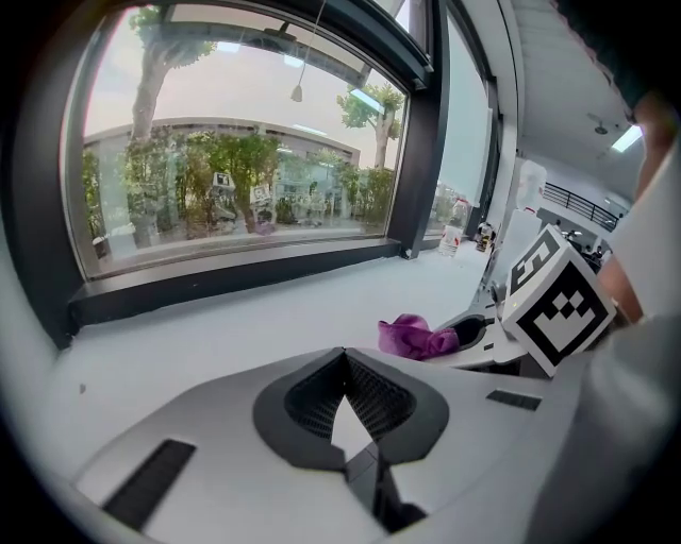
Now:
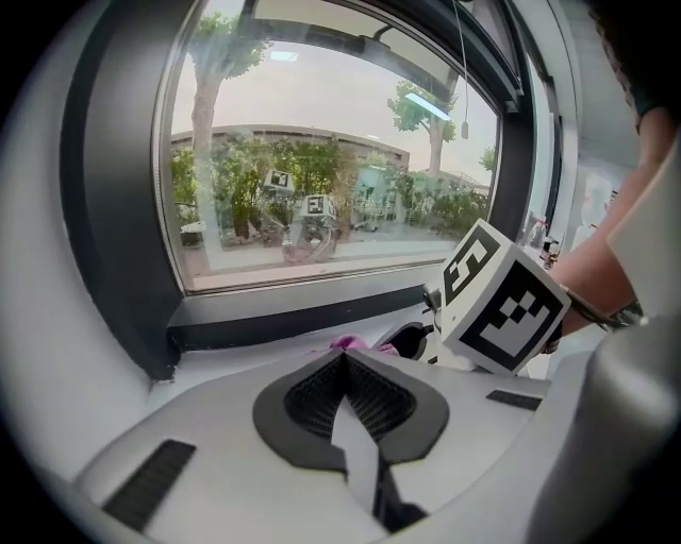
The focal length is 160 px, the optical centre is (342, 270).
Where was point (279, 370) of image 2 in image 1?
on the gripper
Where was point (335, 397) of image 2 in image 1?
on the gripper
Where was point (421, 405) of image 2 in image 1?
on the gripper
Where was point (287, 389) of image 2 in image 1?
on the gripper
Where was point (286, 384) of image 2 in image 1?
on the gripper
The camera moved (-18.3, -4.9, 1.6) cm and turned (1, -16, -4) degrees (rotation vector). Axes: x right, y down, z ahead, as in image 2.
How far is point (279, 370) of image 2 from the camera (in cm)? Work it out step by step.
Match in image 1: it moves with the camera, so can't triangulate
Estimated depth: about 7.4 cm
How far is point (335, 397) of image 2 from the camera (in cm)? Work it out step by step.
Match in image 1: it moves with the camera, so can't triangulate
Estimated depth: about 9.1 cm
